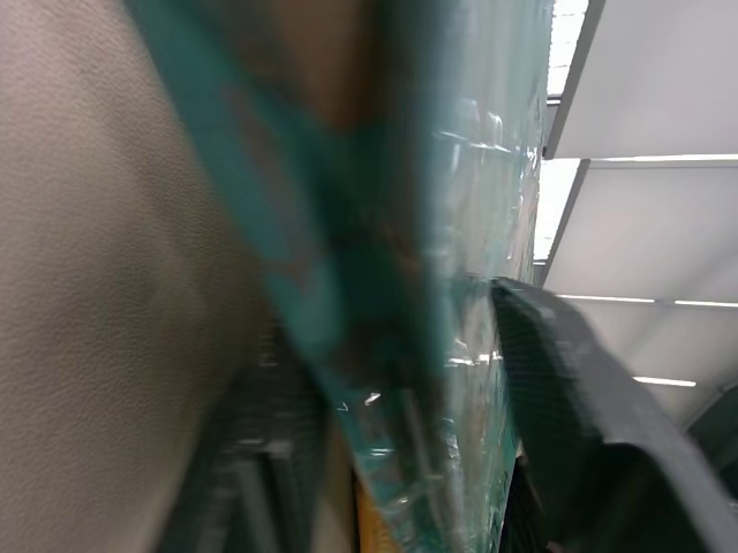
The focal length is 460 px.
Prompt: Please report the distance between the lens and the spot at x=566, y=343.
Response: 7.2 centimetres

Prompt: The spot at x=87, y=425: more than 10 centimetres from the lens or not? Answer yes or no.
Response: No

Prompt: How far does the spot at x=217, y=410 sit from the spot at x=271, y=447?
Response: 1.3 centimetres

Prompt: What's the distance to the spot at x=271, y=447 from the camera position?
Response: 6.4 centimetres

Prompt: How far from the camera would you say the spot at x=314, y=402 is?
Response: 7.1 centimetres

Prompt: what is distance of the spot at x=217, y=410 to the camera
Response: 7.2 centimetres

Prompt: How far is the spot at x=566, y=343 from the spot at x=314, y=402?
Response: 4.1 centimetres

